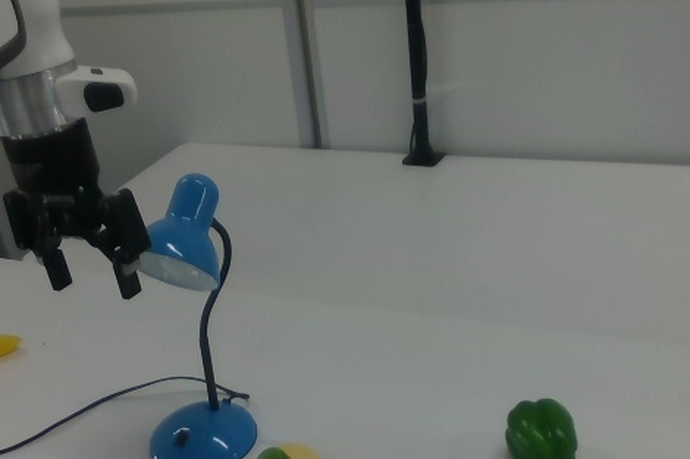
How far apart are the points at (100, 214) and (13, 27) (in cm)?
18.7
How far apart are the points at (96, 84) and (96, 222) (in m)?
0.13
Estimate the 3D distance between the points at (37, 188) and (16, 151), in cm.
3.5
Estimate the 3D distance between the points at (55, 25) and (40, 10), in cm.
2.3
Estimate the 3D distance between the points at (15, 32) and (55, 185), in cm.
13.7
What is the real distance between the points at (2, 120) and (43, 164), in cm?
4.8
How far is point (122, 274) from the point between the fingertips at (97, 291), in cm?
5.6
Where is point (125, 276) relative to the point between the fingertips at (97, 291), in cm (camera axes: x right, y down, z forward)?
3.6, -1.1, -4.2
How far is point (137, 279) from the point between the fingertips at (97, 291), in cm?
5.9
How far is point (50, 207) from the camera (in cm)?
82.7
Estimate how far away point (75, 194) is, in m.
0.80
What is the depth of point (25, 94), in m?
0.74
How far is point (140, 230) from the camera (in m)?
0.81
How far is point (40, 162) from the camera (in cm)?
77.1
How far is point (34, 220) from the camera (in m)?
0.87
